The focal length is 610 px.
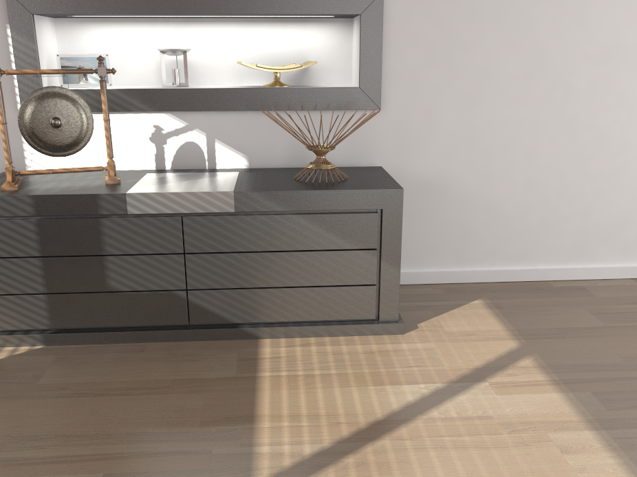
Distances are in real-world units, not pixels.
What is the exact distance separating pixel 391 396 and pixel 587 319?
1106 mm

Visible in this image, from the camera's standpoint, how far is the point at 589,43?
2.79m

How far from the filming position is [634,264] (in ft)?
10.3

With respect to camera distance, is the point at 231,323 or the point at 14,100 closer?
the point at 231,323

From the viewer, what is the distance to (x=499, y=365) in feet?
7.39

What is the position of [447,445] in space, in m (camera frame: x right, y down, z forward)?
(0.38, 0.61, 1.79)

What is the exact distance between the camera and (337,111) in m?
2.80

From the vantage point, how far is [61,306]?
7.83ft

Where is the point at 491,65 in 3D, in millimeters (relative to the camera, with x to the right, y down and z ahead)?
(790, -790, 2791)

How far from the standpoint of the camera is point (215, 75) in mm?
2955

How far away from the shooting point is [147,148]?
278 centimetres

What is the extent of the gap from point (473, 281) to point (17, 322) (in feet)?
6.82

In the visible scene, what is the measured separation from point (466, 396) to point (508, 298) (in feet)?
3.11

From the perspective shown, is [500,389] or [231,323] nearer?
[500,389]

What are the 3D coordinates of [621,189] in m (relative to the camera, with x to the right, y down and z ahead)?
(1.49, -0.24, 3.01)

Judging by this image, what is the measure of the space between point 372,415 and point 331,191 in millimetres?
848

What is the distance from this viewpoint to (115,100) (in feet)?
8.85

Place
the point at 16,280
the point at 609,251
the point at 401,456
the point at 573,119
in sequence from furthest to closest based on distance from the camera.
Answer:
1. the point at 609,251
2. the point at 573,119
3. the point at 16,280
4. the point at 401,456

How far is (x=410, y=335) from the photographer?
249 centimetres

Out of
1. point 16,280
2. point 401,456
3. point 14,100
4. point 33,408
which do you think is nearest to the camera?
point 401,456

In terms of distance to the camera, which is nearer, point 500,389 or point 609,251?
point 500,389

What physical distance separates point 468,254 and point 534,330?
61 centimetres

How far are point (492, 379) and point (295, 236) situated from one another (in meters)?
0.89
